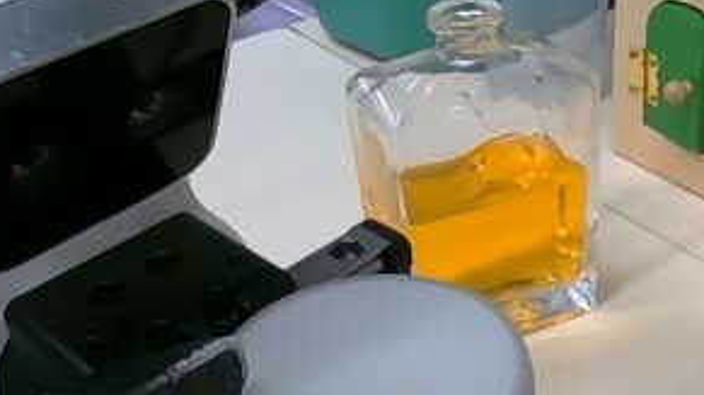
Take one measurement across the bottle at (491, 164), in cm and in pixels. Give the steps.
Physical span ≈ 9.6 cm
Opposite edges: (359, 164), (596, 164)
Apparent span = 596 - 359 = 237 px
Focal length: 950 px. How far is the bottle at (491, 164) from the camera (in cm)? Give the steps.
Distance = focal length × physical span / apparent span = 950 × 9.6 / 237 = 38.5 cm
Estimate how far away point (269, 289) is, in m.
0.16
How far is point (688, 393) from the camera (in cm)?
38.9
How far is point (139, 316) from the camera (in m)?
0.15
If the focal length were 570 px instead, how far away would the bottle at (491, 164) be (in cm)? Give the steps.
Distance = focal length × physical span / apparent span = 570 × 9.6 / 237 = 23.1 cm
